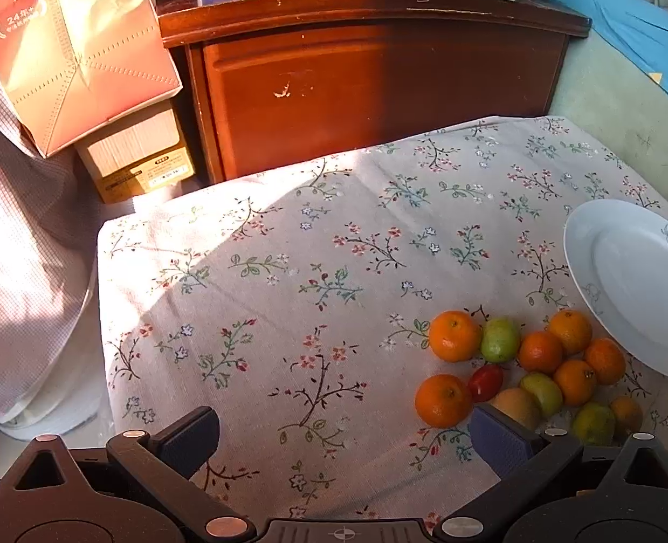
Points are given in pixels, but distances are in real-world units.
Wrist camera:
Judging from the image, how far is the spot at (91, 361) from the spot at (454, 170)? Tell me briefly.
Approximately 544 millimetres.
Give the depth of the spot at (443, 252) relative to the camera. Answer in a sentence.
It's about 309 millimetres away.
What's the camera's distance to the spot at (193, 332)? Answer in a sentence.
It's about 256 millimetres away.
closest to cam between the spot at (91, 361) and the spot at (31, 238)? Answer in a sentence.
The closer one is the spot at (31, 238).
